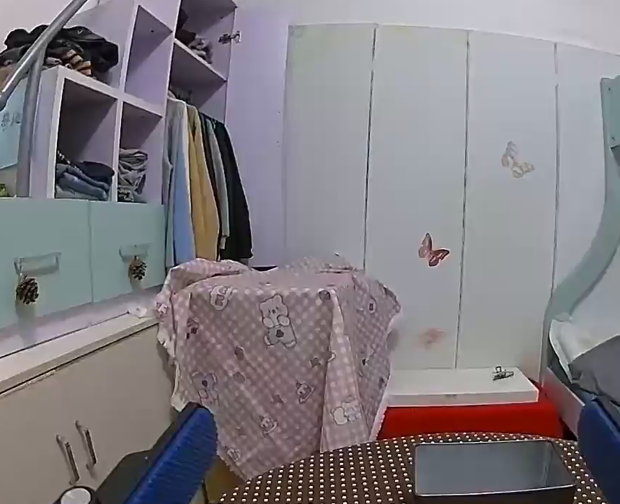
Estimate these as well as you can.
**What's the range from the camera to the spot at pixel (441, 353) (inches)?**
68.2

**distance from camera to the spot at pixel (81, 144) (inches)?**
42.1

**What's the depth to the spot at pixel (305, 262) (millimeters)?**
1685

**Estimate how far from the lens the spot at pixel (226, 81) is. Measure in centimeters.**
172.1

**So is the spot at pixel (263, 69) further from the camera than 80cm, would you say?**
Yes

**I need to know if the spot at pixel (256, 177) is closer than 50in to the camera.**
No

